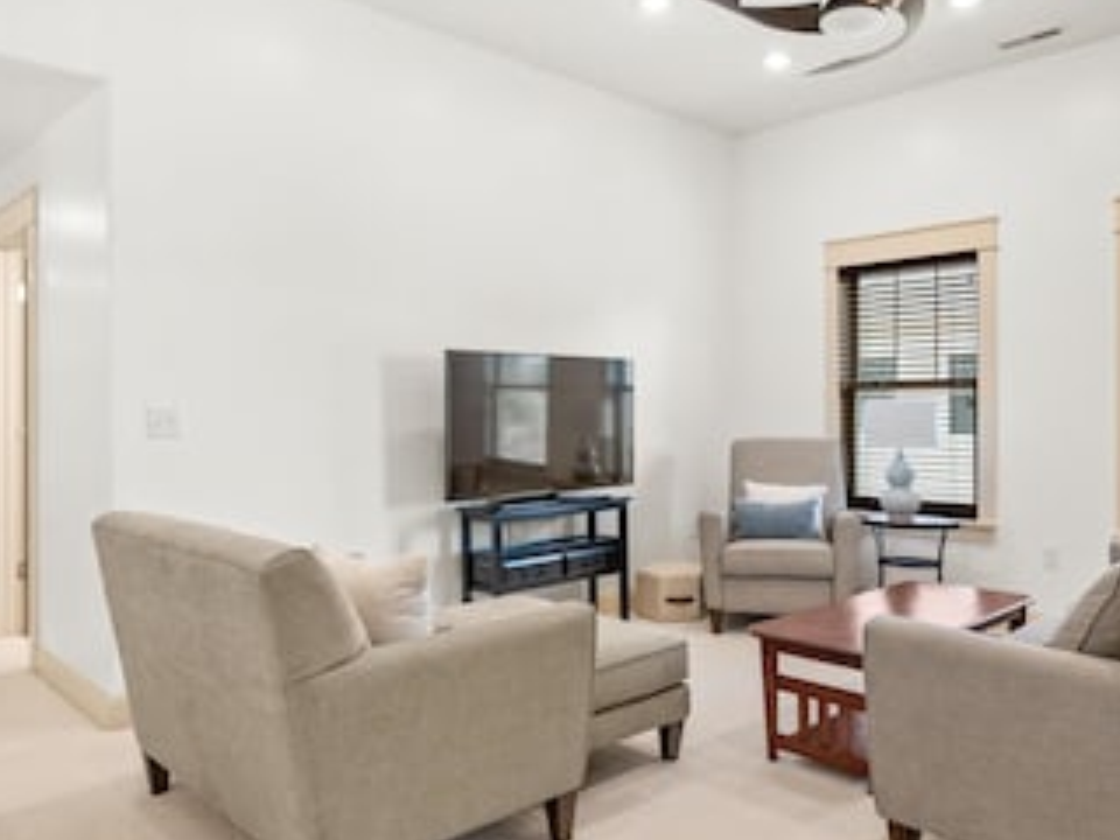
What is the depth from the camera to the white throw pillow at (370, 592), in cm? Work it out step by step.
Edges: (319, 559), (428, 559)
Actual size across the line of sight: about 27.5 cm
Size in the image = 428 - 319 = 109 px
Focal length: about 980 px
Depth = focal length * actual size / size in the image = 980 * 27.5 / 109 = 247.2 cm
